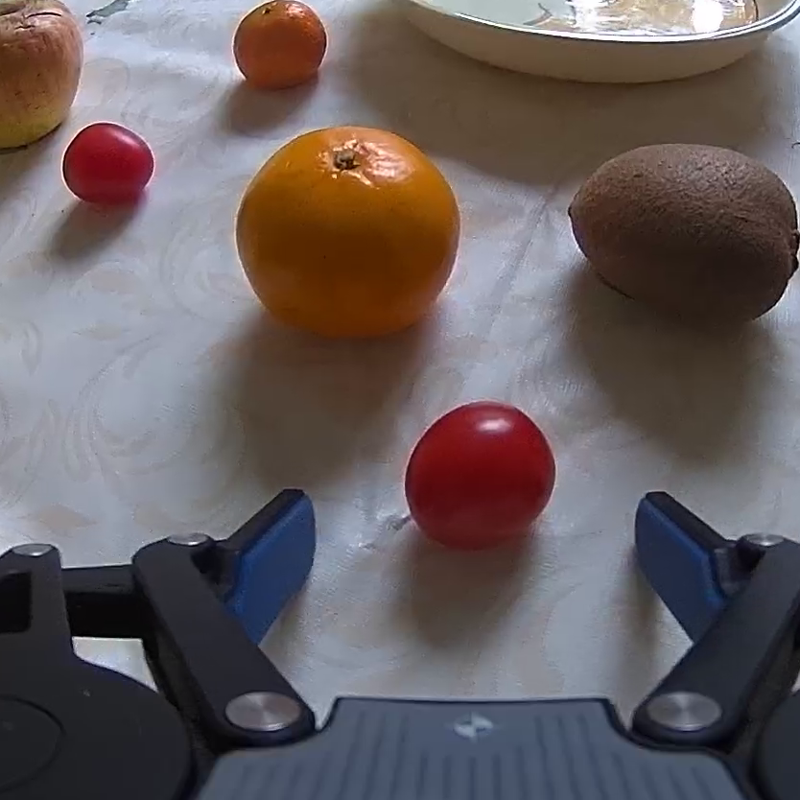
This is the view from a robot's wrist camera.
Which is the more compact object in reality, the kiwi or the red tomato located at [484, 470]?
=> red tomato
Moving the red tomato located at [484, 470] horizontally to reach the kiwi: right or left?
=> right
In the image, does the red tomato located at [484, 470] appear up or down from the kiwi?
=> down
